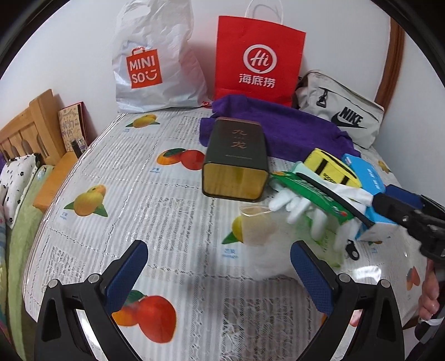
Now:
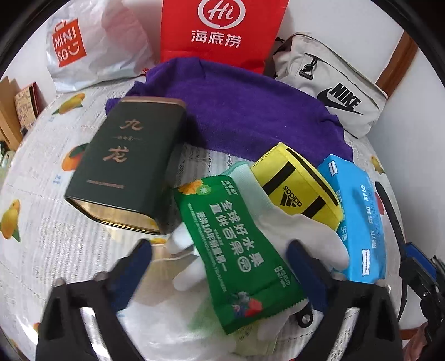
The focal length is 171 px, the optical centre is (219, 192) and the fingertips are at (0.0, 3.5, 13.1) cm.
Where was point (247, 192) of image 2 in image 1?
[309, 175]
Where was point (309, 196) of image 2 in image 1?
[339, 176]
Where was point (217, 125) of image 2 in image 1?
[277, 139]
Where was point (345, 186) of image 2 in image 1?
[358, 169]
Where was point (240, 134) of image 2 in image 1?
[291, 145]
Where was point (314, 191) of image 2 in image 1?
[341, 173]
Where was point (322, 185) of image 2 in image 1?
[345, 169]
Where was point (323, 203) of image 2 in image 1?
[347, 179]
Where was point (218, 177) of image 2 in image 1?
[288, 170]
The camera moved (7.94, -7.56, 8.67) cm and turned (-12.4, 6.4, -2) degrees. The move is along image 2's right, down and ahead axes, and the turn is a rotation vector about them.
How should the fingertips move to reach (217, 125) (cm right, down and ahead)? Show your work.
Match in image 1: (277, 139)
Lens distortion: too large to triangulate
Depth by eye ~ 17.5 cm
Right of the camera ~ -0.3 cm
Down from the camera ~ -7.3 cm
Offset = (right, down, depth) - fingertips = (-0.3, -7.3, 17.5) - (0.0, 3.5, 13.1) = (-0.3, -10.8, 4.4) cm
Is that point where the fingertips would close? no
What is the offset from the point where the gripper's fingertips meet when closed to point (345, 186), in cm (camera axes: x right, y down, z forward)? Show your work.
Match in image 1: (358, 169)
Lens distortion: too large to triangulate
Depth by eye ~ 15.0 cm
Right of the camera ~ 13.7 cm
Down from the camera ~ -0.7 cm
Offset = (right, down, depth) - fingertips = (13.7, -0.7, 15.0) - (0.0, 3.5, 13.1) = (13.7, -4.2, 1.9) cm
Is that point where the fingertips would close? no
